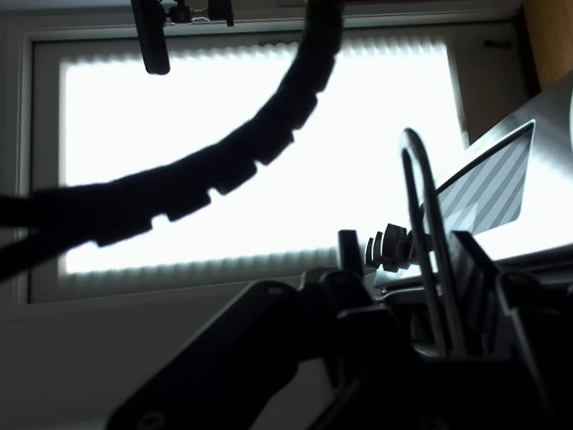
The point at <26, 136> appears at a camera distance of one hundred sixty-nine centimetres.
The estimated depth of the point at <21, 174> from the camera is one hundred sixty-four centimetres.
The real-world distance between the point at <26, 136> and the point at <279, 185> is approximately ninety-four centimetres.
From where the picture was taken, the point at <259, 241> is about one hundred sixty-nine centimetres away.
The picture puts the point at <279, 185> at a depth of one hundred seventy-five centimetres.
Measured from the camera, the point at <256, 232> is one hundred seventy centimetres away.
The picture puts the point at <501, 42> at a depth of one hundred ninety-four centimetres.
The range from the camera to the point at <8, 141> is one hundred sixty-four centimetres.
